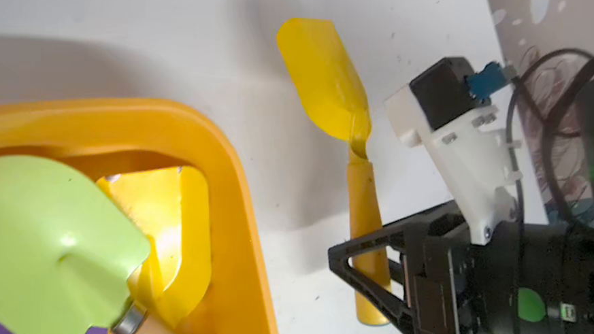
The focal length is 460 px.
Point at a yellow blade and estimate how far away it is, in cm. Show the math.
Pixel: (320, 64)
Endpoints: (298, 18), (357, 150)
Span in the image = √((357 − 298)² + (150 − 18)²) = 145 px
Physical span ≈ 9.3 cm
Depth = focal length × physical span ÷ span in the image = 460 × 9.3 ÷ 145 = 29.5 cm
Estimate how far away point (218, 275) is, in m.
0.27
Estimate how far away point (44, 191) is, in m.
0.23
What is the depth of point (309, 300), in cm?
35.0
